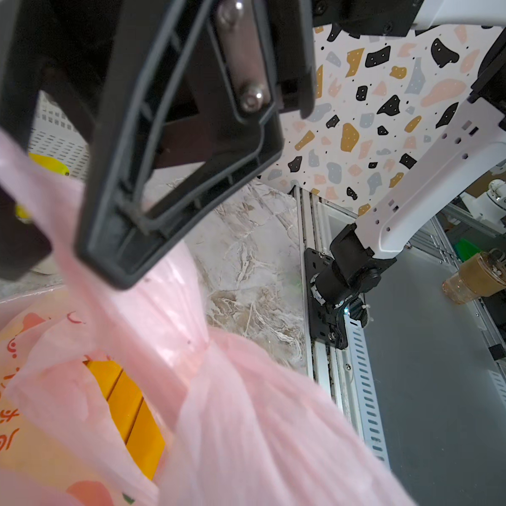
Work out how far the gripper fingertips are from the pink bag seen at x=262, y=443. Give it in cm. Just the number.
3.5
